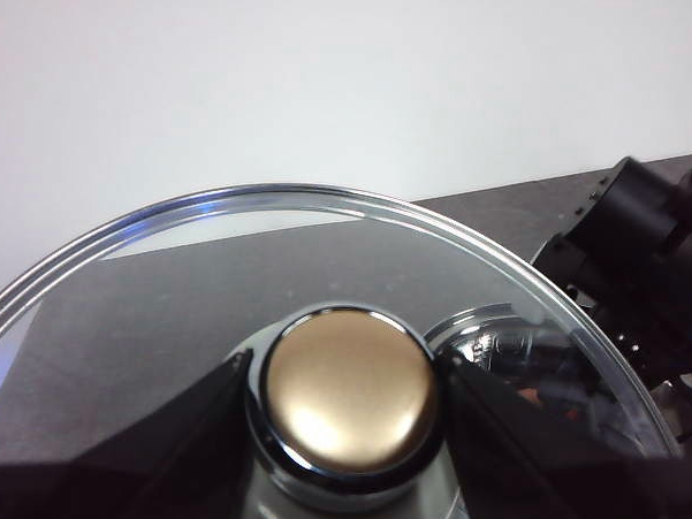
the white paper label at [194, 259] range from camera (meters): white paper label not found
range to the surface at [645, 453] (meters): 0.196
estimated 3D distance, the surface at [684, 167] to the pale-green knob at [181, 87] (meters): pale-green knob not found
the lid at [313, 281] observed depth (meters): 0.774
